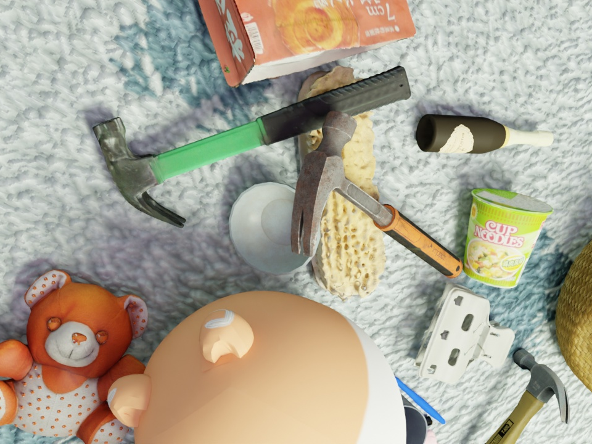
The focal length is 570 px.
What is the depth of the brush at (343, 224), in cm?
65.7
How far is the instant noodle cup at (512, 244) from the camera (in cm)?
72.3
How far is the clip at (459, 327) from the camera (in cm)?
76.5
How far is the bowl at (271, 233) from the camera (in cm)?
63.8
